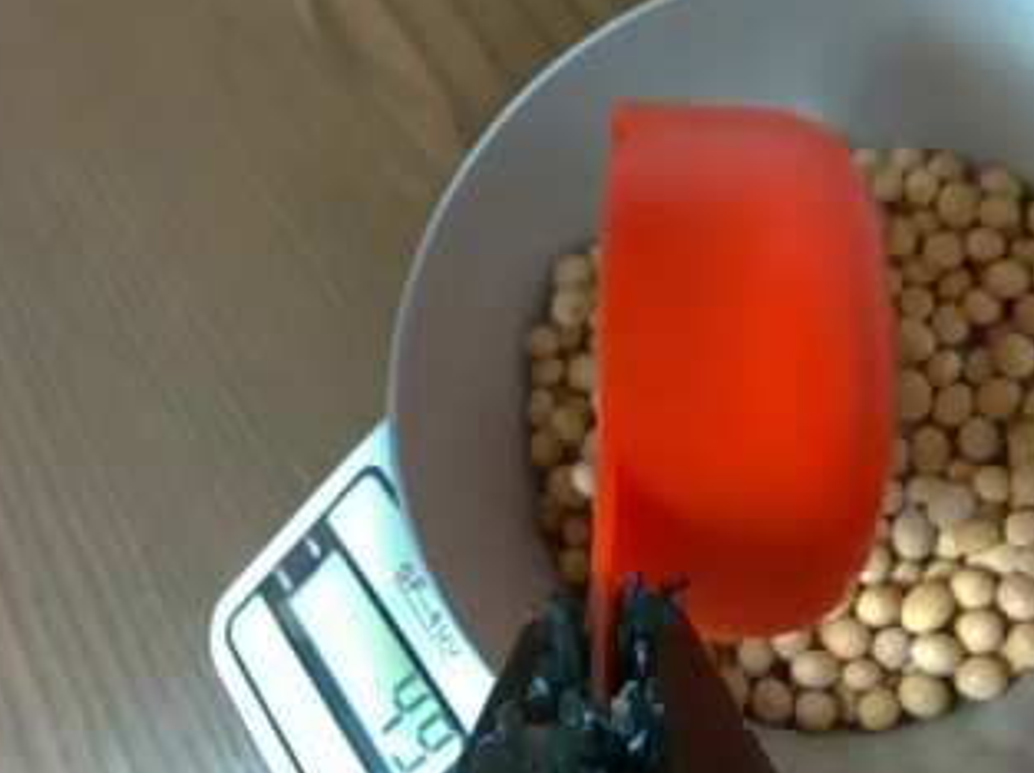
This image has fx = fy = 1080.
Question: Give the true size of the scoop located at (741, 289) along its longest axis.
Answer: 56 mm

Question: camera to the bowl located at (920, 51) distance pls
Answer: 160 mm

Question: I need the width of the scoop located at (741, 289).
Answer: 29 mm

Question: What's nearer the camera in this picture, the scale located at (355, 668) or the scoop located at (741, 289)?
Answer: the scoop

